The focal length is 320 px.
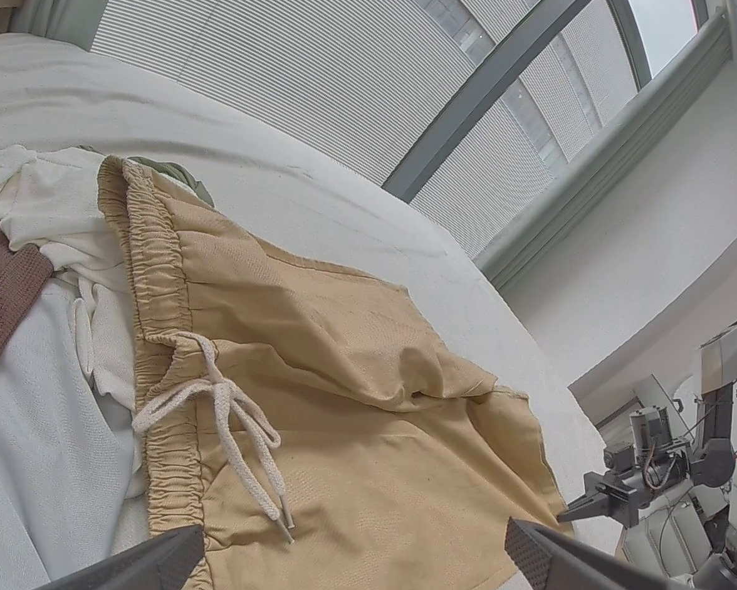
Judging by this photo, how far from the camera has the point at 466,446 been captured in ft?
1.072

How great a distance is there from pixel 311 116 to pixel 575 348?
1.873 meters

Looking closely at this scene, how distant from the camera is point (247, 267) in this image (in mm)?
193

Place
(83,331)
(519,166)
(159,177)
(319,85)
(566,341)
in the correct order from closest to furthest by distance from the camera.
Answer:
(83,331)
(159,177)
(319,85)
(519,166)
(566,341)

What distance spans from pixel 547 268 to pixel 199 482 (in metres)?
2.254

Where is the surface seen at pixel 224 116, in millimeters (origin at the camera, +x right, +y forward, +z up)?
(-355, 756, 468)

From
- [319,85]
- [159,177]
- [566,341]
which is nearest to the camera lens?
[159,177]

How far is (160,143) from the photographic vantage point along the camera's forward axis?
42.9 centimetres

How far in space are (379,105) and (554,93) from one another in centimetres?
87.9

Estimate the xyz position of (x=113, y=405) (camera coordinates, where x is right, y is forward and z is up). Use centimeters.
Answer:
(-13.8, 13.8, -5.4)

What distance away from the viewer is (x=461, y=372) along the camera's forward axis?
35.4cm

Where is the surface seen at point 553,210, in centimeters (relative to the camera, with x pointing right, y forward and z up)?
(106.4, 176.9, 51.8)

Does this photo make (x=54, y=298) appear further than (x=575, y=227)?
No

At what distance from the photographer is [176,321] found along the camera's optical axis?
0.164 m

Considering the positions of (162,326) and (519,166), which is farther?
(519,166)

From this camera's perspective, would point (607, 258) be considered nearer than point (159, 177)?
No

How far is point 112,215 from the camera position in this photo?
169 mm

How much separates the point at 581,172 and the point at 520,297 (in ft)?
2.812

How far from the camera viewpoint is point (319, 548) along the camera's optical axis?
16.1 cm

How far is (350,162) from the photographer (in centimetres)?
141.3

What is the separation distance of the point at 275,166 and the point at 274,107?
25.86 inches

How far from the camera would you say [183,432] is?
0.150 meters

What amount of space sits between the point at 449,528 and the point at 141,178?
367 mm
